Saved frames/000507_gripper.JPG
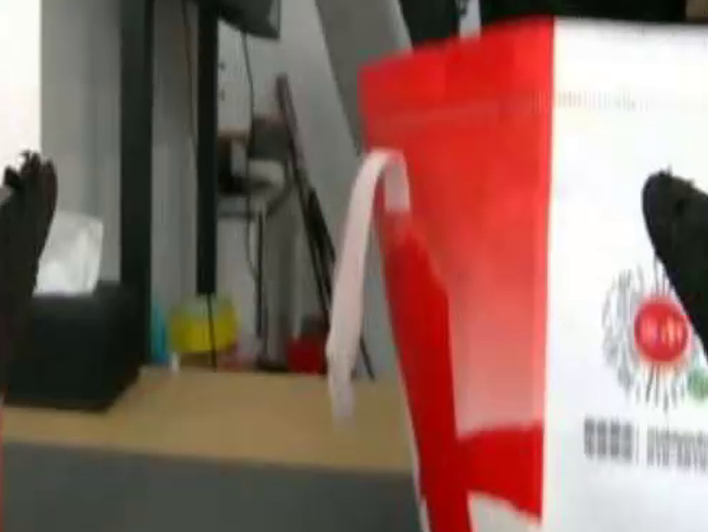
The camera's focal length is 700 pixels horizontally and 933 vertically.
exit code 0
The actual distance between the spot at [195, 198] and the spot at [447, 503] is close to four feet.
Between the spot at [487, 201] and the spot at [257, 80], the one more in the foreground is the spot at [487, 201].
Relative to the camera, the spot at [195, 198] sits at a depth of five feet.
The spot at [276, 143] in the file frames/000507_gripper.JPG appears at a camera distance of nine feet.
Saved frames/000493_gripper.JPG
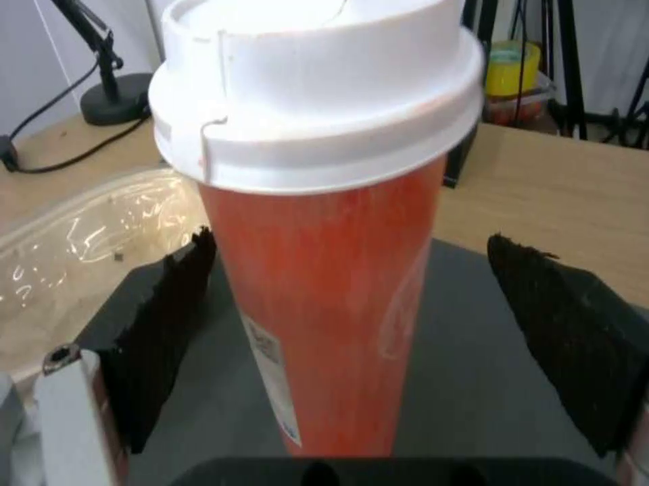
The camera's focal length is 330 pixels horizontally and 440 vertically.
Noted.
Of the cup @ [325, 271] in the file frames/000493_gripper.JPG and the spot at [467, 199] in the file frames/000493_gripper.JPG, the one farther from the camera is the spot at [467, 199] in the file frames/000493_gripper.JPG.
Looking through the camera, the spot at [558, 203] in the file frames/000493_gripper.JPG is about one foot away.
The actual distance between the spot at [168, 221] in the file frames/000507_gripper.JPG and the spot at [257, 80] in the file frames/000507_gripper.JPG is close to six feet.
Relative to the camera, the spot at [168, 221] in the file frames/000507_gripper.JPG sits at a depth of five feet.
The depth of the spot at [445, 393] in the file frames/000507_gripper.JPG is one foot.
